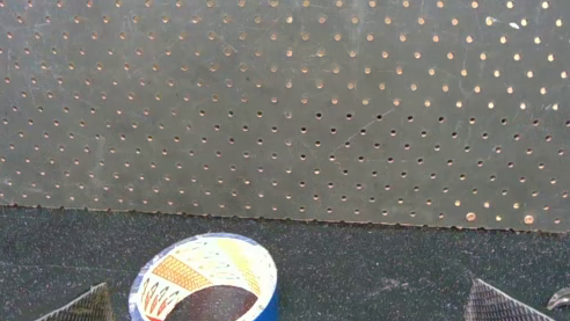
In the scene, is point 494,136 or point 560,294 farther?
point 494,136

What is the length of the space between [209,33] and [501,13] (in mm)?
226

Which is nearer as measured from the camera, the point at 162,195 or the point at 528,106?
the point at 528,106

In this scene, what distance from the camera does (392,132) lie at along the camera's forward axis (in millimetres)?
322

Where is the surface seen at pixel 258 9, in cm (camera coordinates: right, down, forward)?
(-2.0, -11.9, 30.2)

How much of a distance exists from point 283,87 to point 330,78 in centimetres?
4.0

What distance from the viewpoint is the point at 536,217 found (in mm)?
330

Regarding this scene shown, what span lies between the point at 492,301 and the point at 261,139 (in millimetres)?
266

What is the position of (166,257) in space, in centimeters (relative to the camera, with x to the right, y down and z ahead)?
(-8.2, 6.7, 26.0)

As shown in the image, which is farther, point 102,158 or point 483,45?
point 102,158

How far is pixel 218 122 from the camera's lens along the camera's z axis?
13.28 inches

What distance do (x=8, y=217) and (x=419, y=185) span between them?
0.40m

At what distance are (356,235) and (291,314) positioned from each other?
0.10 m

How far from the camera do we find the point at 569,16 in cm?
27.9

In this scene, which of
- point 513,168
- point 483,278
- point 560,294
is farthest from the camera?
point 513,168

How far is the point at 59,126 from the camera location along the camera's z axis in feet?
1.17

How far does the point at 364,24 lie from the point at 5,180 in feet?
1.24

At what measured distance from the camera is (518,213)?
13.04 inches

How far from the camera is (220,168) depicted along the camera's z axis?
353 mm

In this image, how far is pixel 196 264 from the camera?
0.28m

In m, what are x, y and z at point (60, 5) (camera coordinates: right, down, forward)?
(-0.187, -0.129, 0.320)

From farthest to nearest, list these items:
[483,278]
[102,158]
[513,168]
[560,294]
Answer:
[102,158] → [513,168] → [483,278] → [560,294]

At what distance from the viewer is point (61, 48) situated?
332mm
